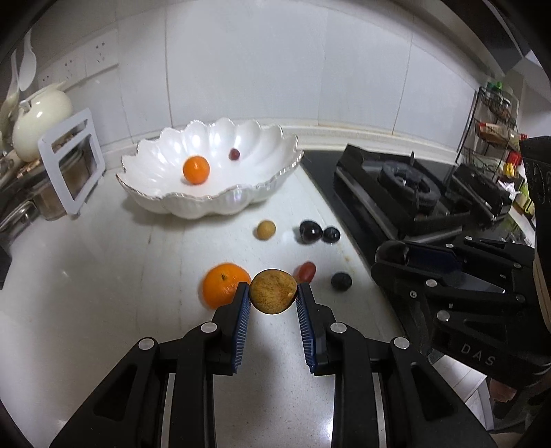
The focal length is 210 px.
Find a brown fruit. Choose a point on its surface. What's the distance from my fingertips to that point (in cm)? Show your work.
Where the fingertips would meet: pixel (272, 289), depth: about 13.1 cm
Brown fruit: pixel (272, 289), depth: about 10.8 cm
Forward = object depth - fingertip depth = 10.8 - 13.1 = -2.3 cm
Right of the fingertips: about 0.0 cm
Down from the fingertips: about -0.5 cm
Straight-line distance = sqrt(forward^2 + right^2 + down^2) = sqrt((-2.3)^2 + 0.0^2 + (-0.5)^2) = 2.4 cm
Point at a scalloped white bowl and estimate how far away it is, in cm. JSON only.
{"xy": [152, 177], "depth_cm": 29.8}
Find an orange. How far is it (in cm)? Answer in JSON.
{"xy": [220, 280], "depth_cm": 17.1}
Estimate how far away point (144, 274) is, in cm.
20.7
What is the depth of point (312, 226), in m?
0.24
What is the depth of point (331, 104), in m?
0.43
